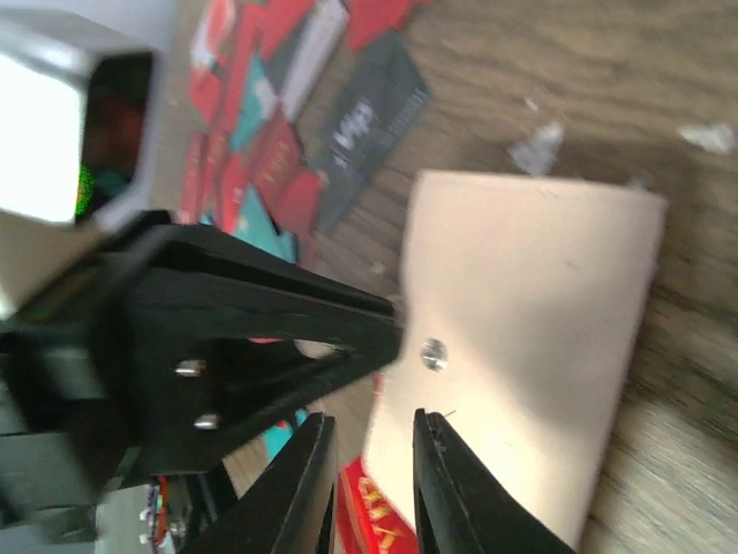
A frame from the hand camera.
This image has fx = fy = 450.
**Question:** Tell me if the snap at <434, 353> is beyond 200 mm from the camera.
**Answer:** no

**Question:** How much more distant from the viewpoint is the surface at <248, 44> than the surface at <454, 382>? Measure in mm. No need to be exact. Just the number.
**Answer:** 175

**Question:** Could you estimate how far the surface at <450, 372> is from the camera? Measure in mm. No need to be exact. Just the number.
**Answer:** 134

